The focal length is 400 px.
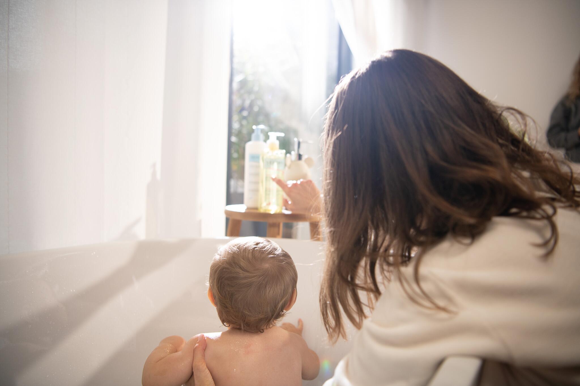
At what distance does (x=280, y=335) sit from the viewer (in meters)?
0.76

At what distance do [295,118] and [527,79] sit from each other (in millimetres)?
1367

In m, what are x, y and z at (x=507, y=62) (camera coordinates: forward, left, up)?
(2.28, -1.25, 0.75)

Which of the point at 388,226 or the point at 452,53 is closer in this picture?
the point at 388,226

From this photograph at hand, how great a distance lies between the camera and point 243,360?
712 mm

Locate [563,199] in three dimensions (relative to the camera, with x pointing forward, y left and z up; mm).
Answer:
(548, -379, -9)

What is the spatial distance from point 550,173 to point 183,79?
119 cm

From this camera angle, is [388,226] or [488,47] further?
[488,47]

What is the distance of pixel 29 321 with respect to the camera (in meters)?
0.73

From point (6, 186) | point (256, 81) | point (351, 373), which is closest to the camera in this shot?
point (351, 373)

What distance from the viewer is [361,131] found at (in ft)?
1.85

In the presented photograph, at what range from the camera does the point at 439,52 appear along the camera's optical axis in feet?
7.70

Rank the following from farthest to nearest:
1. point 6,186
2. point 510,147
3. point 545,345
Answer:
1. point 6,186
2. point 510,147
3. point 545,345

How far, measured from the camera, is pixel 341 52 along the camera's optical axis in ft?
7.03

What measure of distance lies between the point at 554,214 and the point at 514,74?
2.18m

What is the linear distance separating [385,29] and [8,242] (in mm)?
1748

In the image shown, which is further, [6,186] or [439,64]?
[6,186]

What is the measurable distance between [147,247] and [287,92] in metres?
1.34

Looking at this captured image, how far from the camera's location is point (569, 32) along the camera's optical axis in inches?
87.5

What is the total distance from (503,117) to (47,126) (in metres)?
0.97

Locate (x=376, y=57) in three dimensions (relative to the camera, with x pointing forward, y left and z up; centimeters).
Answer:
(59, -13, 20)

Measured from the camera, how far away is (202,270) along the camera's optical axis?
1056mm

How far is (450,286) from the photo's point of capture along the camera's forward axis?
1.34 ft
